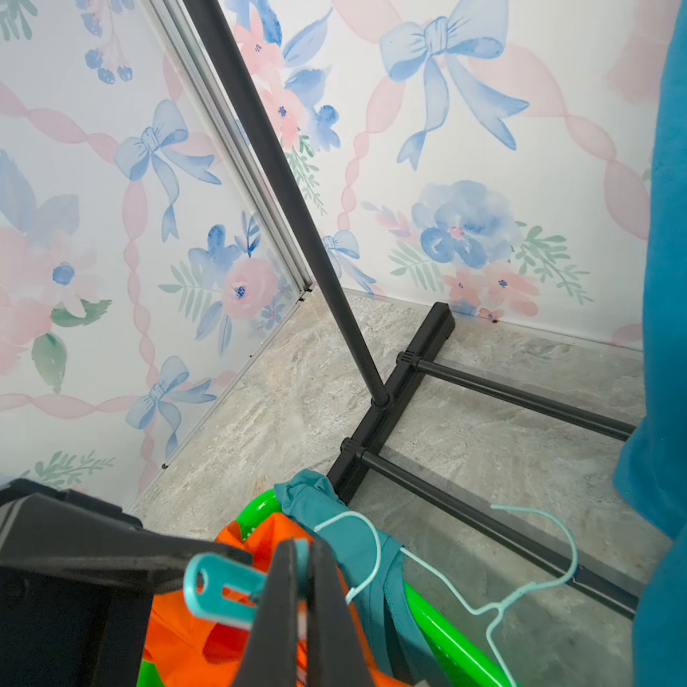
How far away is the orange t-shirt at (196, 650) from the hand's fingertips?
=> 31.9 cm
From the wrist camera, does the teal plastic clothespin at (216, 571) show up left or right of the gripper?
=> left
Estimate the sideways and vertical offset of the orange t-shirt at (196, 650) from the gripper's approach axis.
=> left by 10.0 cm / down by 27.8 cm
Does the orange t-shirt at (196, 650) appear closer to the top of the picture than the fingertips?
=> no
